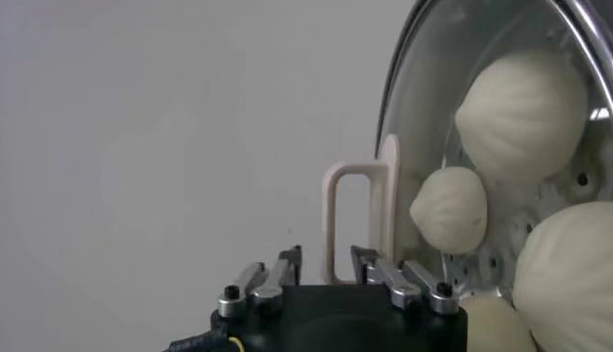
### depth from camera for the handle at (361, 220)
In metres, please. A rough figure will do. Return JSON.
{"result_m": 0.52}

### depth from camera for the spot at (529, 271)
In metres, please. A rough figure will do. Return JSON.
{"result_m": 0.14}

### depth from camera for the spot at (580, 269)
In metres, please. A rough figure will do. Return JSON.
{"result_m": 0.12}

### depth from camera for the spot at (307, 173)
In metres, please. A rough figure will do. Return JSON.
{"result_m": 0.52}

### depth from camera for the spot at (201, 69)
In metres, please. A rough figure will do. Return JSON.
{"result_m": 0.51}

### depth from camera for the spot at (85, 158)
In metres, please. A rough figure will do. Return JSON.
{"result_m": 0.53}

